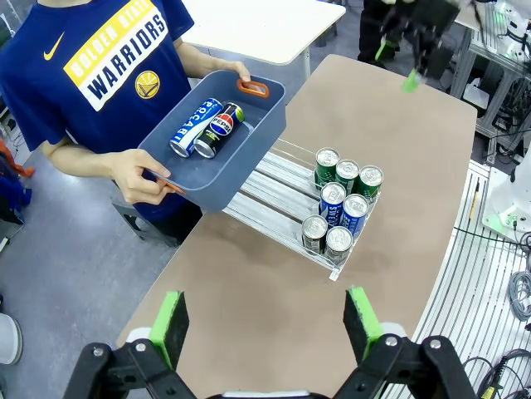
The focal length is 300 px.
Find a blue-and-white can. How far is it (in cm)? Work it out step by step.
Location: (354, 205)
Opposite edges: (342, 213), (366, 217)
Apparent size = √((366 − 342)² + (217 − 213)²) = 24 px
True size ≈ 4.9 cm
Distance from the camera = focal length × true size ÷ apparent size = 300 × 4.9 ÷ 24 = 61.2 cm
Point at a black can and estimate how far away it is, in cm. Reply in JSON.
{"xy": [214, 136], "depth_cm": 55.6}
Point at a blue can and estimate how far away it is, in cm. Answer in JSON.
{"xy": [181, 143], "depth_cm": 56.0}
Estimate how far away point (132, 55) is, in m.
0.521
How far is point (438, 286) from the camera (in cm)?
72.0
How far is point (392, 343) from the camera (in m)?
0.093
